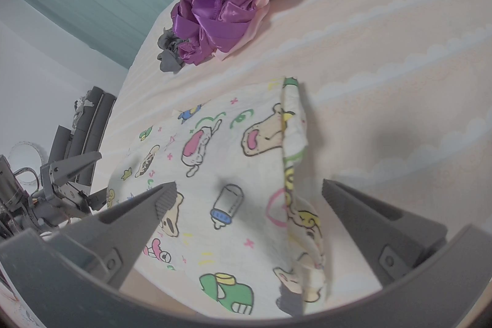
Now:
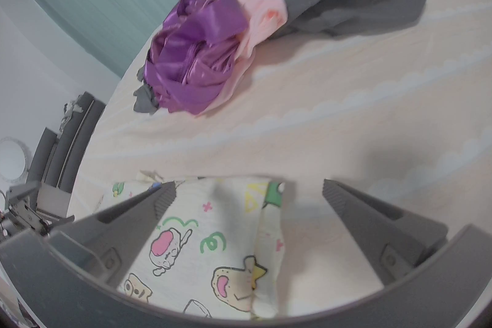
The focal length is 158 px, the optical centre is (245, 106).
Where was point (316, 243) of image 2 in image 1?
[346, 115]
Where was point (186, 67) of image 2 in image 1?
[217, 12]
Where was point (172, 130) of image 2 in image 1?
[201, 76]
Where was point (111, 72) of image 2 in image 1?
[118, 64]
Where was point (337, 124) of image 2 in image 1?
[343, 34]
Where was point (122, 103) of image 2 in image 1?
[140, 79]
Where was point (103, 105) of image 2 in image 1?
[114, 96]
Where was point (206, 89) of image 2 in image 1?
[237, 25]
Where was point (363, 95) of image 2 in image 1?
[360, 15]
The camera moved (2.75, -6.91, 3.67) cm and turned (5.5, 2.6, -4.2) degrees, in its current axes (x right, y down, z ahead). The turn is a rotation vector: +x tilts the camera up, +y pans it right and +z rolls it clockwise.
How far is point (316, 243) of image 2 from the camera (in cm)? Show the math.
Same point in image 1: (346, 115)
Lens distortion: too large to triangulate
Depth ≈ 8.2 cm
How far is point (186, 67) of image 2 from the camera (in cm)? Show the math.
Same point in image 1: (217, 12)
Lens distortion: too large to triangulate
Depth ≈ 16.9 cm
